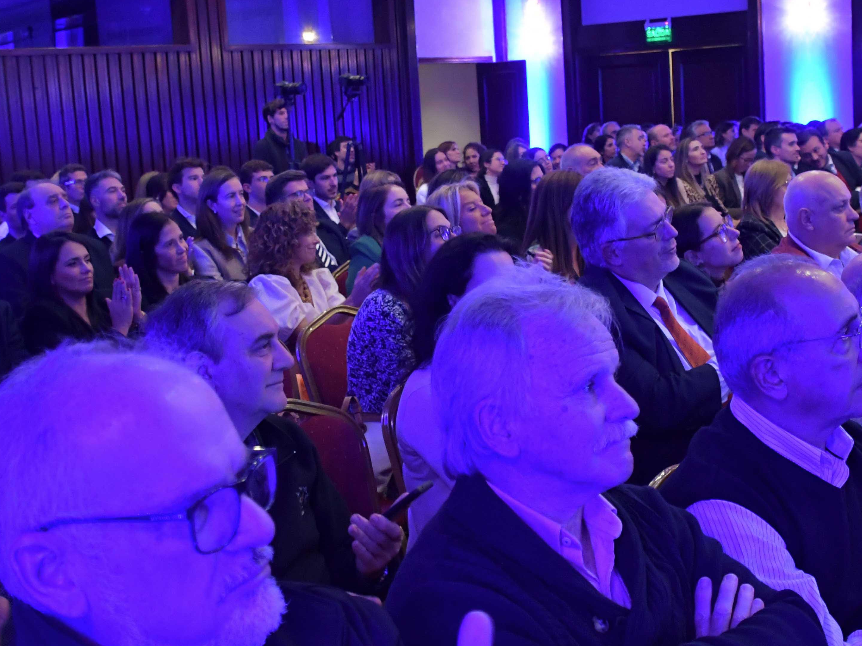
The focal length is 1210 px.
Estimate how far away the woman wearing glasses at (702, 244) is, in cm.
466.8
